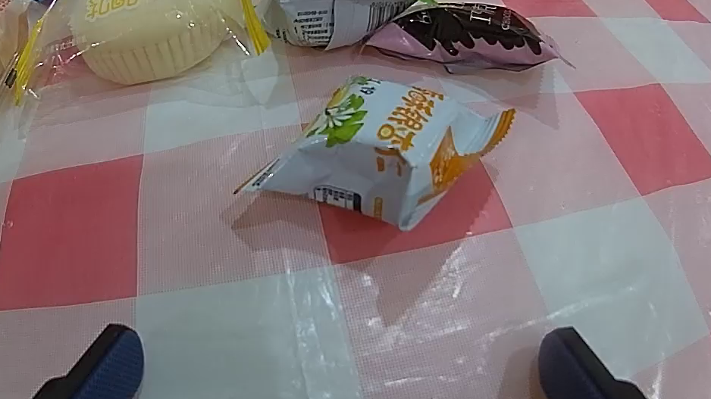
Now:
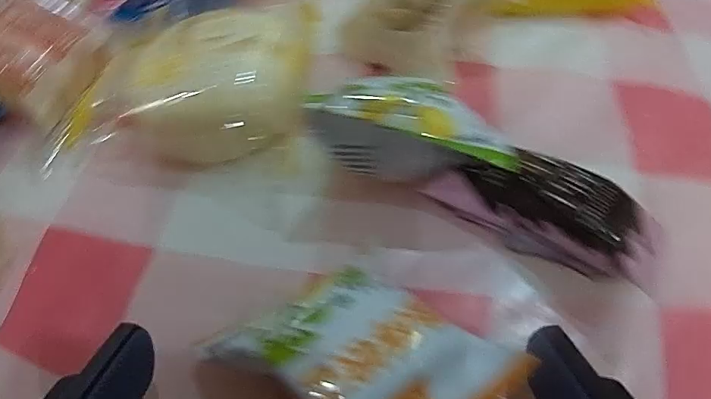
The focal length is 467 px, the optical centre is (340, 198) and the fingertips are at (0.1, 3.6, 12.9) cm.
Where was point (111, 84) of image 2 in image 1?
[51, 34]
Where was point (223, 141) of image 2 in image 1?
[182, 50]
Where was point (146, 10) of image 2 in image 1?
out of view
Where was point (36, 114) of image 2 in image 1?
out of view
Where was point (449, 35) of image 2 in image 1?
out of view
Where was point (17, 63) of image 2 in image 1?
out of view
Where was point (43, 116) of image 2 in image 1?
out of view
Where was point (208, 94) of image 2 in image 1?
[172, 2]
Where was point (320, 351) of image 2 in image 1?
[375, 119]
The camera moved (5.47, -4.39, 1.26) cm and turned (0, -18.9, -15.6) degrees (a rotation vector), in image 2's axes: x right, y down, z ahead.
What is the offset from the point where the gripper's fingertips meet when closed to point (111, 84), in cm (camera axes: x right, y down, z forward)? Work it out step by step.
Match in image 1: (51, 34)
Lens distortion: too large to triangulate
Depth by eye ≈ 16.7 cm
Right of the camera ≈ -9.2 cm
Down from the camera ≈ -4.6 cm
From the fingertips = (right, down, depth) - fingertips = (-9.2, -4.6, 16.7) - (0.1, 3.6, 12.9) = (-9.3, -8.2, 3.8) cm
Would the fingertips close on that exact spot? no
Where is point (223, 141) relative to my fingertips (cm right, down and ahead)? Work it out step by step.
Match in image 1: (182, 50)
Lens distortion: significant, but it mostly cancels in the depth
With the camera's turn undone = (182, 50) rotated by (0, 18.9, 15.6) degrees = (383, 41)
Disparity in x = 383 - 223 = 160 px
Pixels from centre = 383 - 340 = 43 px
Depth = (focal length · move right - pixels from centre · move ahead) / disparity = (467 · 5.47 - 43 · 1.26) / 160 = (2554.49 - 54.18) / 160 = 2500.31 / 160 = 15.6 cm
Right of the camera = (x - centre x) · depth / focal length = (223 - 340) · 15.6 / 467 = -3.9 cm
Down from the camera = (y - centre y) · depth / focal length = (141 - 198) · 15.6 / 467 = -1.9 cm
From the fingertips = (right, down, depth) - fingertips = (-3.9, -1.9, 15.6) - (0.1, 3.6, 12.9) = (-4.0, -5.5, 2.7) cm
Would the fingertips close on that exact spot? no
